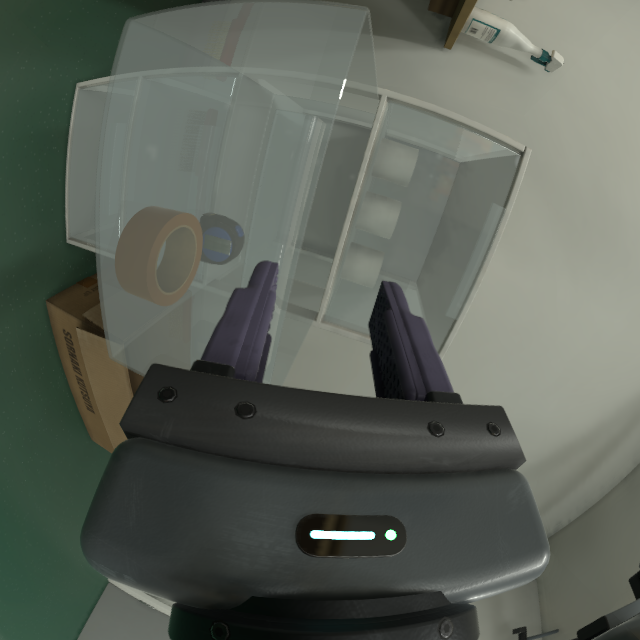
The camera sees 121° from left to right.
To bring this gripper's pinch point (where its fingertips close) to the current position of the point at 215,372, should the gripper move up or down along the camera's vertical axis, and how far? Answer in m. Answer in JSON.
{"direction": "down", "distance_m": 0.027}

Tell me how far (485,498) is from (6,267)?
789 millimetres

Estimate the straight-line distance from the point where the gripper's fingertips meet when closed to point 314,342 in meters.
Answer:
0.847

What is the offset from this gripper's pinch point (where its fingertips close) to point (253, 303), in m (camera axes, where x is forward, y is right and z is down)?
(-0.044, -0.027, 0.007)

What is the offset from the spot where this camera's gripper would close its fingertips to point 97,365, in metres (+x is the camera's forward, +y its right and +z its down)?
(0.392, -0.501, 0.115)

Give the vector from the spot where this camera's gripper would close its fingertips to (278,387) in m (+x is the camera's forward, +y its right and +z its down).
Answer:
(-0.086, -0.012, 0.028)

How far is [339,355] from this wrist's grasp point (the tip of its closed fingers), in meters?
0.859

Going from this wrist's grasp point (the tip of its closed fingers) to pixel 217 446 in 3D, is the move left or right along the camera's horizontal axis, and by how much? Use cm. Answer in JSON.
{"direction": "left", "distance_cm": 2.2}

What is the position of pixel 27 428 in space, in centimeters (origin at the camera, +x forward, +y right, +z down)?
(50.4, -78.9, 29.3)

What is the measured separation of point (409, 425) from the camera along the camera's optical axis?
0.209 ft

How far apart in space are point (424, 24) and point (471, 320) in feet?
2.883

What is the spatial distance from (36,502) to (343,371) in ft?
3.789

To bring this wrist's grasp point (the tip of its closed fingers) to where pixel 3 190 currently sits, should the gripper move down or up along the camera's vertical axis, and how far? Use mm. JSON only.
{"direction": "up", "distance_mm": 241}

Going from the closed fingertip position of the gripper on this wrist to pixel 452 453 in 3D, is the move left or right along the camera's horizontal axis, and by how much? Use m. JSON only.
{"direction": "right", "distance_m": 0.026}

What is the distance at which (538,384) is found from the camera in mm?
892

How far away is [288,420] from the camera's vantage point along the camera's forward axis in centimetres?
6.0

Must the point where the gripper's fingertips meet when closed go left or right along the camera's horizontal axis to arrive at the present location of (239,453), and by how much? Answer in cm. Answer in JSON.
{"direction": "left", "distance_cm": 1.8}

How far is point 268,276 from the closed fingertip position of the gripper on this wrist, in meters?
0.035

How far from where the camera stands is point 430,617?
26mm

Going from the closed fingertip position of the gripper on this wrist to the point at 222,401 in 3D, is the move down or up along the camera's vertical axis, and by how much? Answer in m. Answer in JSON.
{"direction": "down", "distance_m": 0.030}
